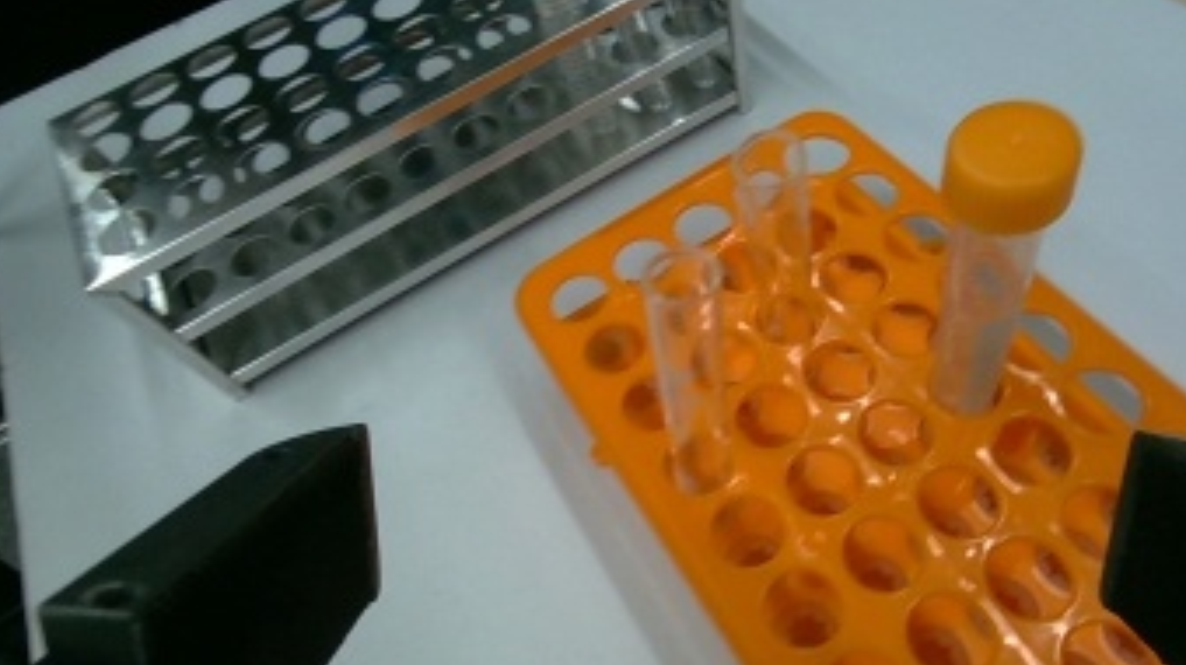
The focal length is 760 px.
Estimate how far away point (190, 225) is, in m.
0.241
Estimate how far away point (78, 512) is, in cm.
28.4
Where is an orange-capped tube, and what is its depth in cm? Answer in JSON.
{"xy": [1012, 155], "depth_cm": 12.1}
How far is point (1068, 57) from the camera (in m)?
0.311
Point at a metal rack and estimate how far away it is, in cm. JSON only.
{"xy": [299, 169], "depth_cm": 24.5}
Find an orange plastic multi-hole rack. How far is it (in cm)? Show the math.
Position in the image: (890, 554)
Endpoints: (740, 660), (1158, 373)
Size in pixels = √((1158 - 740)² + (660 - 373)²) = 507 px
Real size ≈ 12.3 cm
Distance from the camera = focal length · real size / size in pixels = 760 · 12.3 / 507 = 18.4 cm
